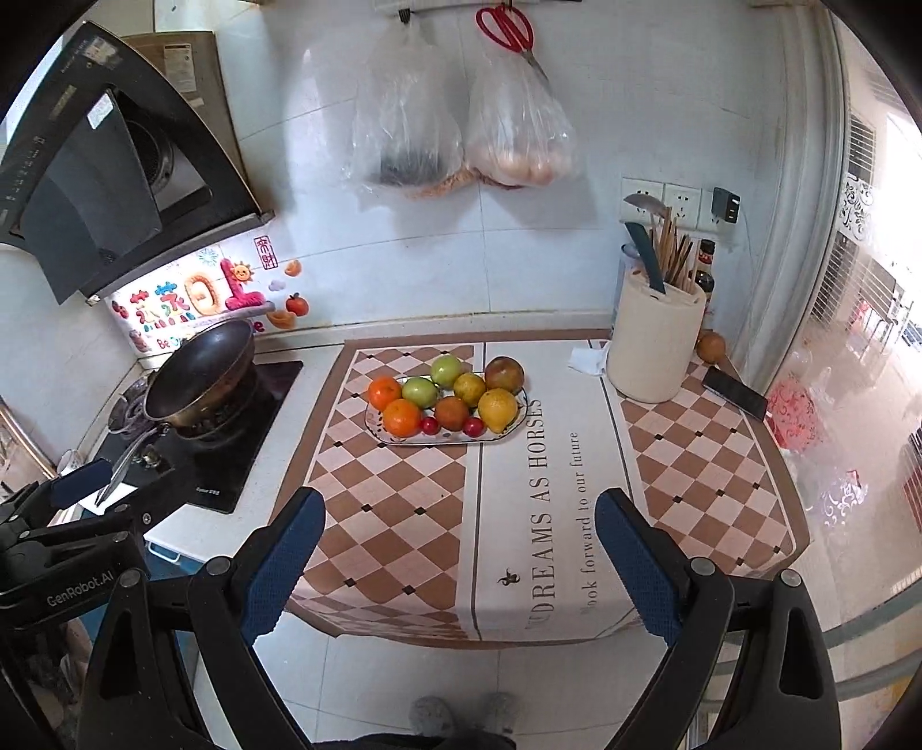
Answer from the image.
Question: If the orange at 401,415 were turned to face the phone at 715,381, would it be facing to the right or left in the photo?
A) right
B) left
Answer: A)

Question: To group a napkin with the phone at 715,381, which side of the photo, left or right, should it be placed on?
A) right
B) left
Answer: A)

